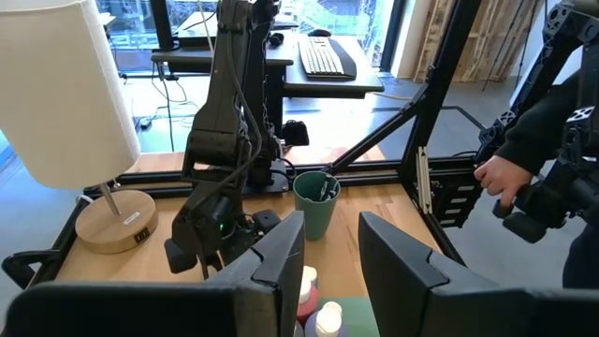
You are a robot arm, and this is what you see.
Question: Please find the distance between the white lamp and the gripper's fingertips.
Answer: 43.0 cm

